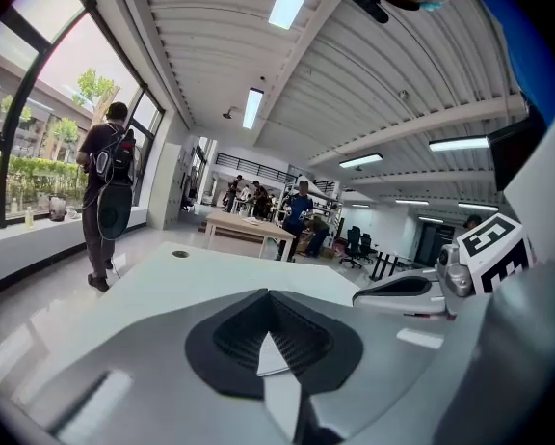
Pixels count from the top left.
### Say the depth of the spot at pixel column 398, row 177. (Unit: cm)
372.2

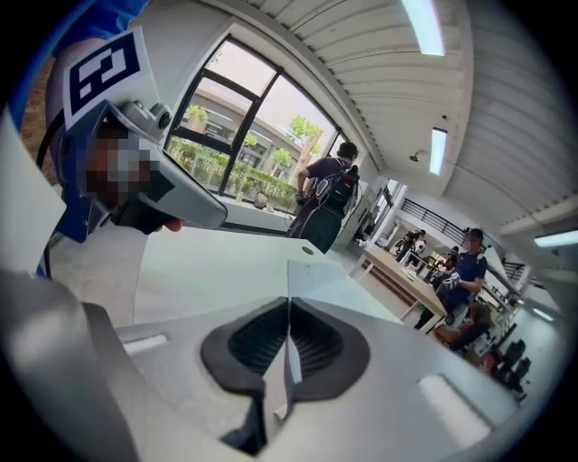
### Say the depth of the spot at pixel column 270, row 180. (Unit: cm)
247.6

